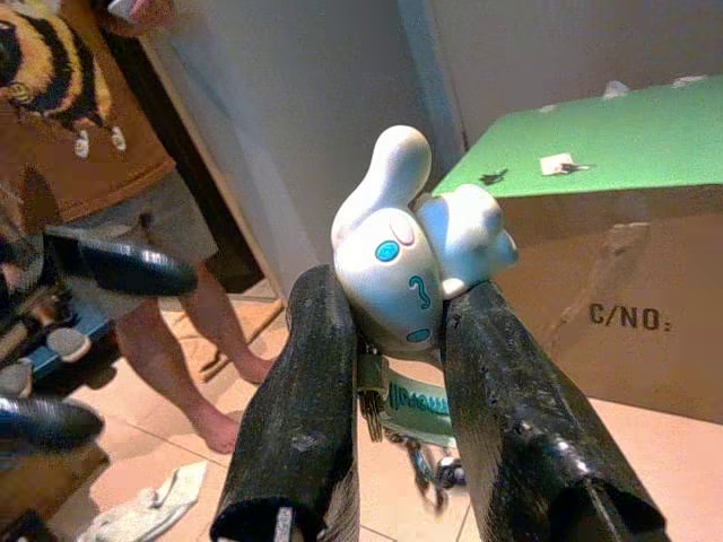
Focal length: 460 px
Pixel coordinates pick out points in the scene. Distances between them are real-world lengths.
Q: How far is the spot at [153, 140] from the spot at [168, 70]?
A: approx. 27.0 centimetres
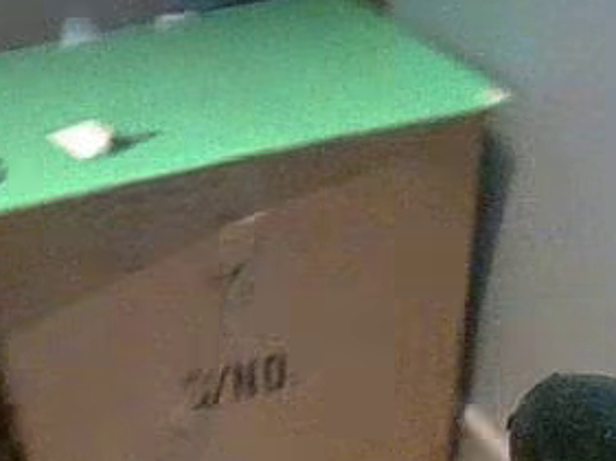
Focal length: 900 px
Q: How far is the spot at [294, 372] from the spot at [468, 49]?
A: approx. 36.3 centimetres
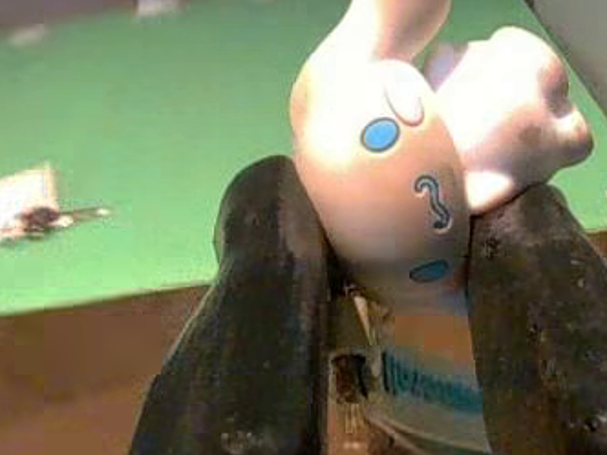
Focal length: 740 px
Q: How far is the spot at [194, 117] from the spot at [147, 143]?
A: approx. 3.9 centimetres
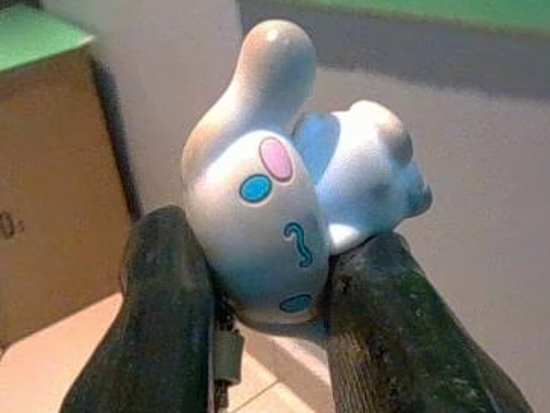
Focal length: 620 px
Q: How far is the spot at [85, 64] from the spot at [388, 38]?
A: approx. 58.9 centimetres
